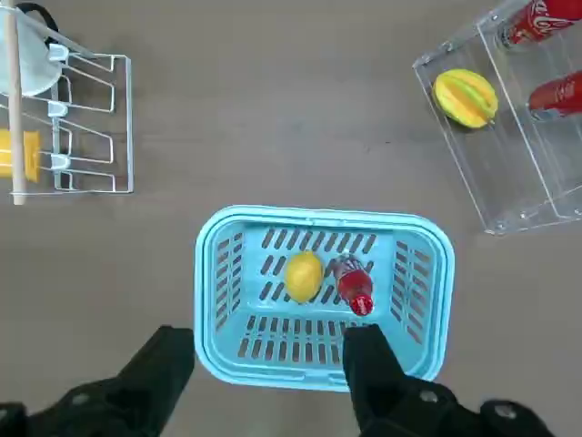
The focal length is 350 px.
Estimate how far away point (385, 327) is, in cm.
59.1
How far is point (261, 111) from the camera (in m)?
0.592
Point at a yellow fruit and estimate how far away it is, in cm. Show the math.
Location: (464, 93)
Opposite edges: (435, 82), (496, 112)
Apparent size = sqrt((496 - 435)^2 + (112 - 82)^2) = 68 px
Real size: about 10.2 cm
Depth = focal length * real size / apparent size = 350 * 10.2 / 68 = 52.5 cm
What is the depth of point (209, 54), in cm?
58.3
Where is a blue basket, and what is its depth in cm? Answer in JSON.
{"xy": [257, 337], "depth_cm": 54.4}
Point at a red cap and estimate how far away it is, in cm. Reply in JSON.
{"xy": [362, 305], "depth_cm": 43.1}
